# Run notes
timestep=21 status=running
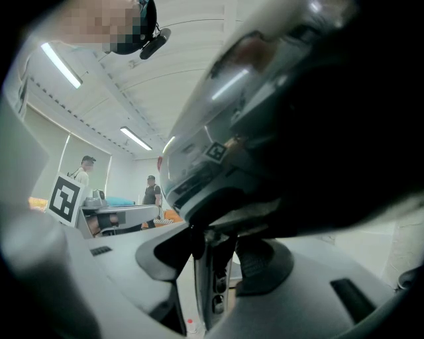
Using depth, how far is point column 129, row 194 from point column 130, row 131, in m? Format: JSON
{"estimate_m": 2.94}

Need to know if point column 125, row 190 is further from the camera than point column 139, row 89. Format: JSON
{"estimate": true}

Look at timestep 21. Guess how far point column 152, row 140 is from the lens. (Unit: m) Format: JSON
{"estimate_m": 2.94}

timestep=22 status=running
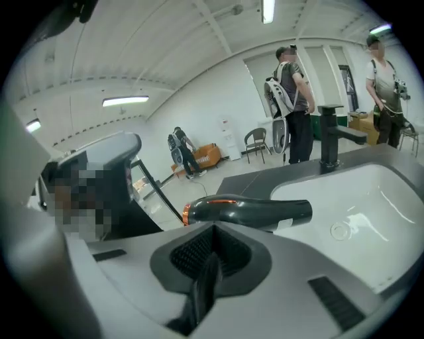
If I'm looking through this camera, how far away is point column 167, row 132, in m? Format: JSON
{"estimate_m": 3.56}

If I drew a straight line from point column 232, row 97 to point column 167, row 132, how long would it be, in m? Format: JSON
{"estimate_m": 2.63}

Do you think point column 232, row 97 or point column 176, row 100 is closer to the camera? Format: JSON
{"estimate": "point column 232, row 97"}

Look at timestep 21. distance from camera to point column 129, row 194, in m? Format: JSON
{"estimate_m": 3.44}

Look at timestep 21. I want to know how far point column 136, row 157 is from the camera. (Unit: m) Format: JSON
{"estimate_m": 3.79}

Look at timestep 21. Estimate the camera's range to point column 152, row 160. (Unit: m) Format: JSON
{"estimate_m": 3.85}

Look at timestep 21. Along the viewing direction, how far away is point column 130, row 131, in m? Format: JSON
{"estimate_m": 1.86}

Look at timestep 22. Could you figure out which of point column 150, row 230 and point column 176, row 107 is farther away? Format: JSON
{"estimate": "point column 176, row 107"}

